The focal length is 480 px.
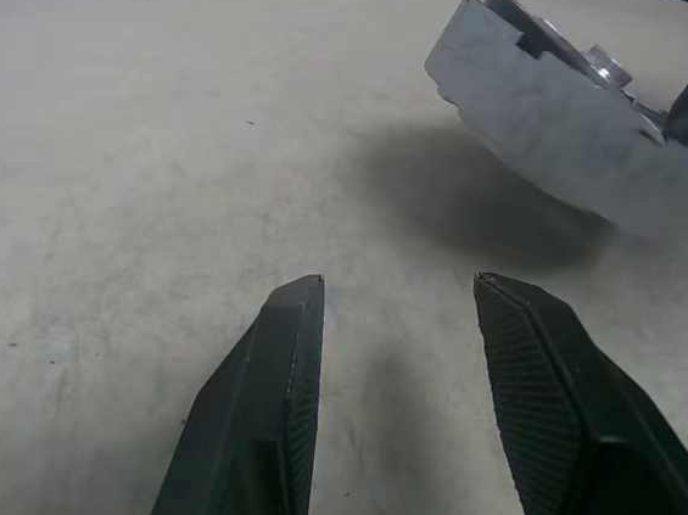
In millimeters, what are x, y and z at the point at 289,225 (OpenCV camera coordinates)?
(-18, -11, 163)

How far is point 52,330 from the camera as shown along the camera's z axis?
122mm

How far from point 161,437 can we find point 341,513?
0.141ft

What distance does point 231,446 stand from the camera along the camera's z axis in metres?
0.06

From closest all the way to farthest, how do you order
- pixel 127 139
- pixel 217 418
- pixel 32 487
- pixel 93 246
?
pixel 217 418 → pixel 32 487 → pixel 93 246 → pixel 127 139

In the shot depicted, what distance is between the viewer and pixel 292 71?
0.25 meters

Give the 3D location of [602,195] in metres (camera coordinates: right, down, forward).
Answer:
(0.068, -0.017, 0.125)

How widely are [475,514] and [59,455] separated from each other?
90mm

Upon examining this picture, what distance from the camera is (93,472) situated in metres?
0.10

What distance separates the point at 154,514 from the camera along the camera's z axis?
5.5 cm

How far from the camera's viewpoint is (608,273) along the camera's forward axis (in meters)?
0.17

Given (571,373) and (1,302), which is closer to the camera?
(571,373)

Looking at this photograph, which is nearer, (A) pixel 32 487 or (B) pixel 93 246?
(A) pixel 32 487

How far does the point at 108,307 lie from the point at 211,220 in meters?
0.04

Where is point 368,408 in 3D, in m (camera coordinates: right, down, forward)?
(0.006, 0.037, 0.119)

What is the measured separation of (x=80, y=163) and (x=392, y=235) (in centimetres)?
11.2

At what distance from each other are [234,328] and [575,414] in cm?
9.1

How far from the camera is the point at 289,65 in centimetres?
25.1

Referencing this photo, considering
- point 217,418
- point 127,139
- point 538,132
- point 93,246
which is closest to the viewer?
point 217,418

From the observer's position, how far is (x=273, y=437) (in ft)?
0.20

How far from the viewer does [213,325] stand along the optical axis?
0.429 feet

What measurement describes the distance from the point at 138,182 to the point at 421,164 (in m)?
0.11
